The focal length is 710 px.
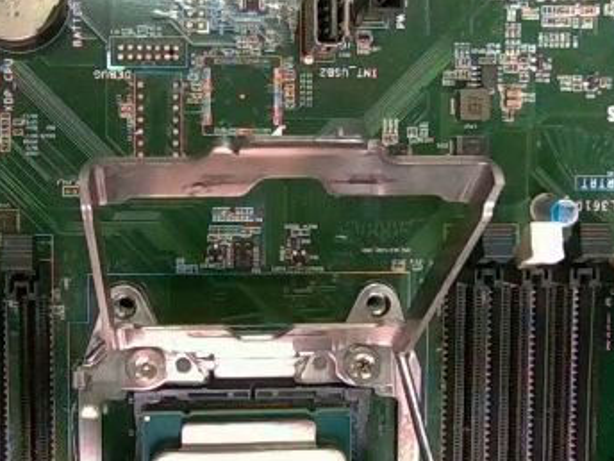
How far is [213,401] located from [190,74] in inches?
2.80

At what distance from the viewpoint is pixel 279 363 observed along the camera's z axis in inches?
6.01

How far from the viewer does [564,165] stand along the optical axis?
0.169 m

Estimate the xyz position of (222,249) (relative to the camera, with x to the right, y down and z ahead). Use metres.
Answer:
(-0.019, 0.004, 0.155)

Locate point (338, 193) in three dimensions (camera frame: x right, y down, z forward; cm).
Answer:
(0.6, -0.8, 15.9)

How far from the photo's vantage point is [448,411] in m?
0.164

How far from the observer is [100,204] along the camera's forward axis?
15.0cm

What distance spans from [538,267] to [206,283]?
0.071 metres

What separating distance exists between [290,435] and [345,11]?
0.290 feet

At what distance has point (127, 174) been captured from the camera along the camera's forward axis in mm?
149

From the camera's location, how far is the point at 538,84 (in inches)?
6.57

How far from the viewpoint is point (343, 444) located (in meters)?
0.154

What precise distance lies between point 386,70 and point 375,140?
0.016 metres

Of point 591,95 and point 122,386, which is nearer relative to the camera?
point 122,386

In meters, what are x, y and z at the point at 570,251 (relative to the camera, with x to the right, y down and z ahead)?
(0.054, 0.004, 0.155)

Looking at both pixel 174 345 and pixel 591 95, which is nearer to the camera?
pixel 174 345

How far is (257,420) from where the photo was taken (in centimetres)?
15.1

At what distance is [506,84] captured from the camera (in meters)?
0.166

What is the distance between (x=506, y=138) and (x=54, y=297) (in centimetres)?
10.7

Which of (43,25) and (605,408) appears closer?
(43,25)
